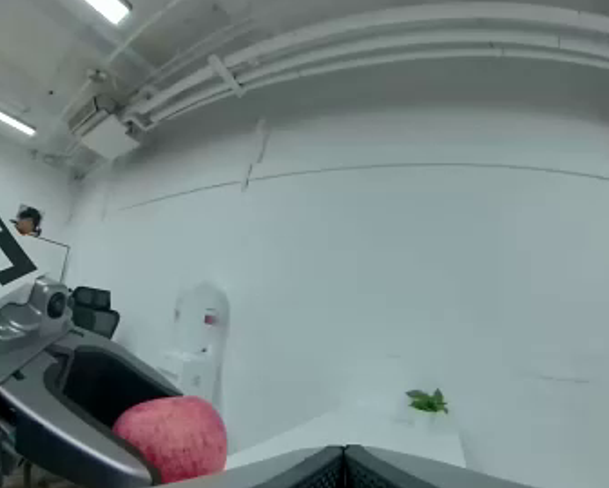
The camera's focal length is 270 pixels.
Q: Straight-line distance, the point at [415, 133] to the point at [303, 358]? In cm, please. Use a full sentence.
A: From the point at [415, 133] to the point at [303, 358] it is 147.0 cm.
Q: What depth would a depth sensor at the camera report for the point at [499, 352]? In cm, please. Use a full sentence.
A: The z-distance from the camera to the point at [499, 352] is 95.5 cm.
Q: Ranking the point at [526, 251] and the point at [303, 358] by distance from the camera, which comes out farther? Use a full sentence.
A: Out of the point at [526, 251] and the point at [303, 358], the one further from the camera is the point at [303, 358].
